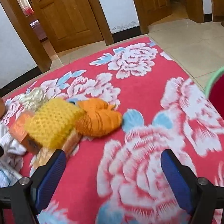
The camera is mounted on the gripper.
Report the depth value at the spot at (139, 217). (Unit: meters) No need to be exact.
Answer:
0.12 meters
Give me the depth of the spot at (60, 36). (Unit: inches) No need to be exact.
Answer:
71 inches
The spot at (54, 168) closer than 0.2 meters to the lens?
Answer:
yes
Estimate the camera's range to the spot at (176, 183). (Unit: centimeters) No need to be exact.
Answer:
8 centimeters
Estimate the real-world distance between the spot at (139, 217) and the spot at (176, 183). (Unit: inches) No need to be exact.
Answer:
3 inches
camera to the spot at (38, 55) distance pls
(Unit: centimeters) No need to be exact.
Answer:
156 centimeters
